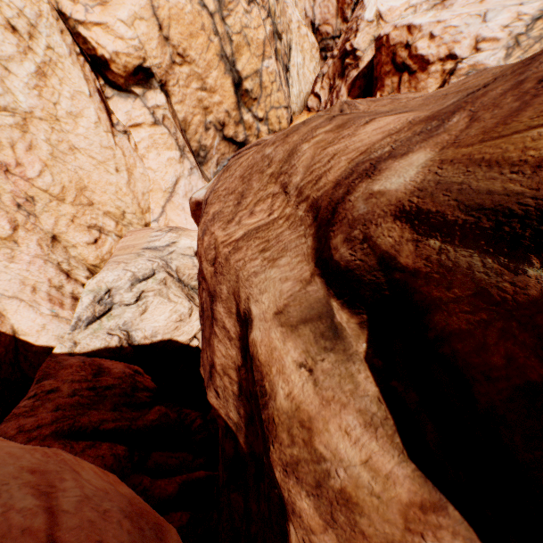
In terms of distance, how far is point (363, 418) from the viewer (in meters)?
3.30

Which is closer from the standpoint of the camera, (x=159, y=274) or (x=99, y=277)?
(x=99, y=277)

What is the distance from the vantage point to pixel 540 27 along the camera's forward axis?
17.1 meters

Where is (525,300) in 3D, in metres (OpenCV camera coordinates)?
(1.82, 0.21, 2.08)

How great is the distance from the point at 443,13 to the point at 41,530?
29279mm

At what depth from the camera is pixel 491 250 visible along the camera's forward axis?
235cm

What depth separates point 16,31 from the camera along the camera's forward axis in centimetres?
1484

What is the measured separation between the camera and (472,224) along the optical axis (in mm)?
2601

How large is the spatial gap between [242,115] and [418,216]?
1077 inches

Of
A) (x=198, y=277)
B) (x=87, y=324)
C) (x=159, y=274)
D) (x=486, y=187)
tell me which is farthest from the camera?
(x=159, y=274)

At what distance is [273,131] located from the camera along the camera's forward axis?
29.0m

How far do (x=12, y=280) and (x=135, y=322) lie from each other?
19.4 feet

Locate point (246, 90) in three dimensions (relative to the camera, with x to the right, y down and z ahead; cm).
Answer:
(-225, -1606, 2534)

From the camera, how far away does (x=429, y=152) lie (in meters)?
3.86

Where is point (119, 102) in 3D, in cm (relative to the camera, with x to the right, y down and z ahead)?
(-1098, -1216, 2033)

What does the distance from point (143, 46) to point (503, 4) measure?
24.4 metres

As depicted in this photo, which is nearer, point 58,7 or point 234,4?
point 58,7

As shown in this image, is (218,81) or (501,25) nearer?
(501,25)

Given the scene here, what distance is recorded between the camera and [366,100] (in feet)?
29.4

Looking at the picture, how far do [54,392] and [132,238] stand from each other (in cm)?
984

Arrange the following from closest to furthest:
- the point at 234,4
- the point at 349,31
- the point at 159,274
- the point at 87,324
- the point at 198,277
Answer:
the point at 198,277 → the point at 87,324 → the point at 159,274 → the point at 234,4 → the point at 349,31

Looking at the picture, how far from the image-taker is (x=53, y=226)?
1557 centimetres

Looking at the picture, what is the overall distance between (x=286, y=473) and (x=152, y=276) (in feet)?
46.7
